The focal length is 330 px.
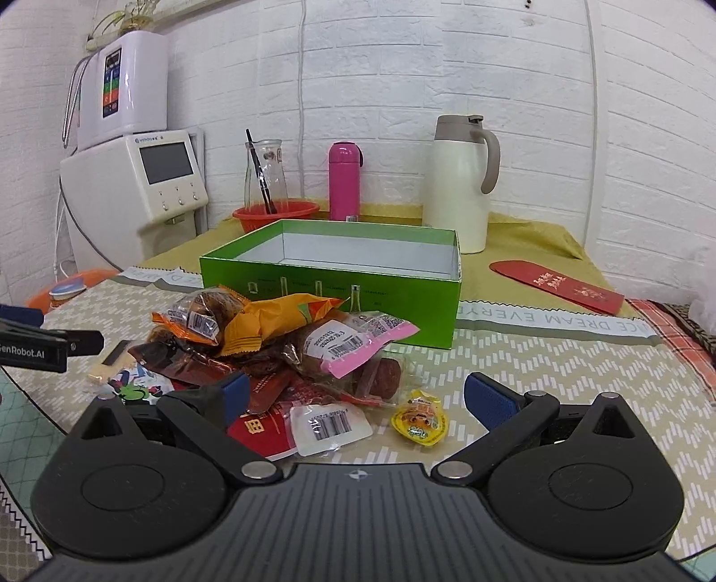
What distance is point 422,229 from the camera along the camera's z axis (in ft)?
1.543

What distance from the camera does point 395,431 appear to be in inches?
8.42

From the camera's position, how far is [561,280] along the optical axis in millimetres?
468

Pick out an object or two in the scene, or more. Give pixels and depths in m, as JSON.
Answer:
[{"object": "small yellow sweet", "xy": [418, 423], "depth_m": 0.201}, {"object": "white barcoded packet", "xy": [329, 427], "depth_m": 0.201}, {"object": "red envelope", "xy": [557, 284], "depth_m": 0.454}, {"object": "open green box", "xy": [339, 286], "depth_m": 0.307}, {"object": "crackers", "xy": [109, 360], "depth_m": 0.250}]

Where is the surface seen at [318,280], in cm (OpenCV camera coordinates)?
(-3.8, -0.9, 31.0)

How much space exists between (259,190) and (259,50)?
389mm

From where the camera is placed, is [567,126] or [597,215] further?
[597,215]

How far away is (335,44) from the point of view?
1.975ft

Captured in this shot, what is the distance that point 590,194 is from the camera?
0.587m

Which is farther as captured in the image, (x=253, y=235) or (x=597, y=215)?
(x=597, y=215)

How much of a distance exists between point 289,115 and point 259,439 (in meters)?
0.725

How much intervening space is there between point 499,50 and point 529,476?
76.6cm

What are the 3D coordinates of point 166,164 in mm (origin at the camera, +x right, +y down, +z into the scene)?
(-466, -303, 667)

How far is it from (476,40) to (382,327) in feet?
2.211

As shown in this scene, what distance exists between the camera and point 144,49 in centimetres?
52.2

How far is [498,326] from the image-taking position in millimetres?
344

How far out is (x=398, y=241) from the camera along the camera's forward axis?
48.7 cm

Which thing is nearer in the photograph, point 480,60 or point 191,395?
point 191,395
